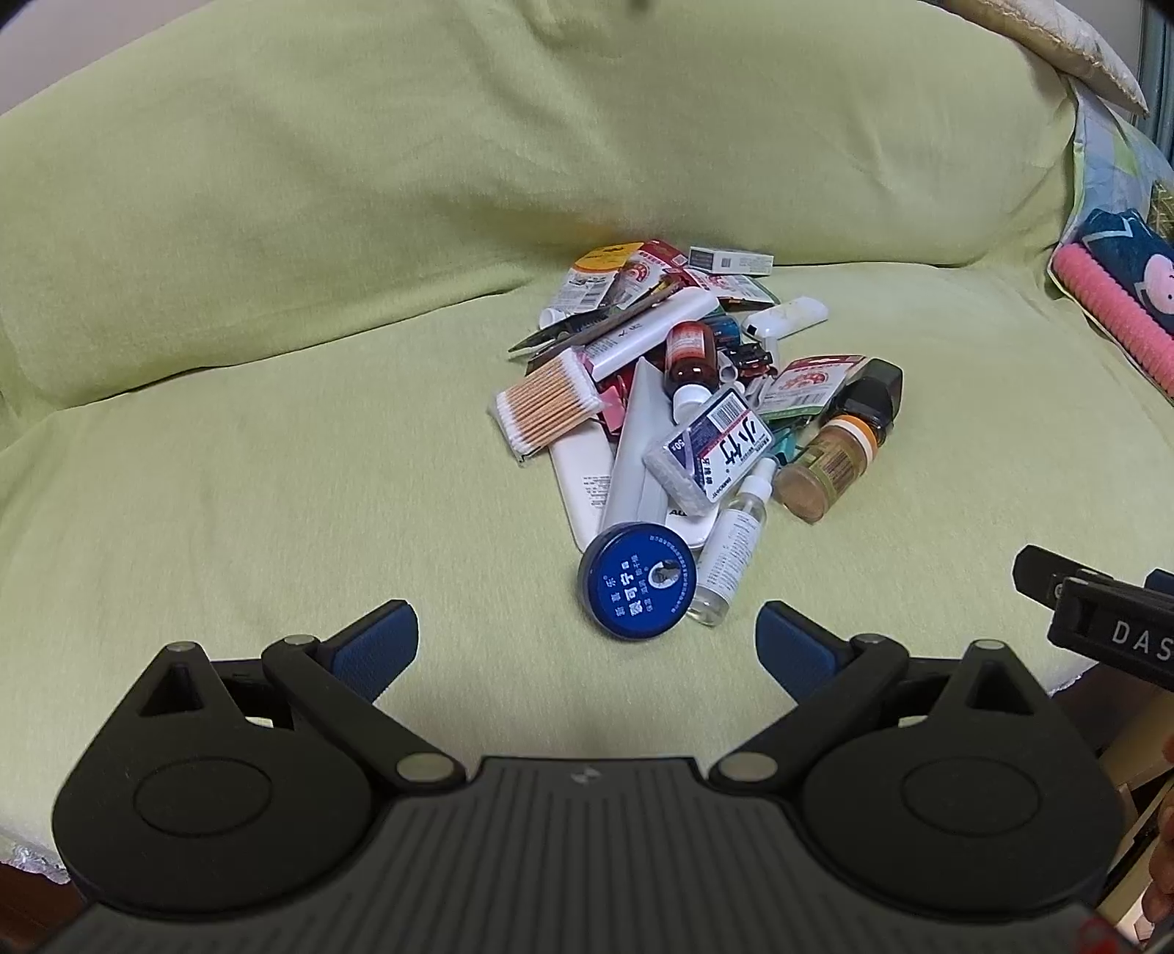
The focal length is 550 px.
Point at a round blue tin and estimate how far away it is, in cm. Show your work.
Location: (637, 584)
Opposite edges: (636, 522), (636, 641)
Size in the image = 641 − 522 = 119 px
Physical size ≈ 6.9 cm
Depth = focal length × physical size ÷ size in the image = 550 × 6.9 ÷ 119 = 31.9 cm
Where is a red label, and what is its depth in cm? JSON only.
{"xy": [691, 348], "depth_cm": 43.0}
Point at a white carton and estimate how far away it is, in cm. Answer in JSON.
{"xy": [731, 259], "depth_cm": 58.4}
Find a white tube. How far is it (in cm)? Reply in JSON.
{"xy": [584, 481], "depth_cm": 39.1}
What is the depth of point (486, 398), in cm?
47.5
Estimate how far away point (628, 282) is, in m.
0.61
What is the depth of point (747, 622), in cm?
32.3
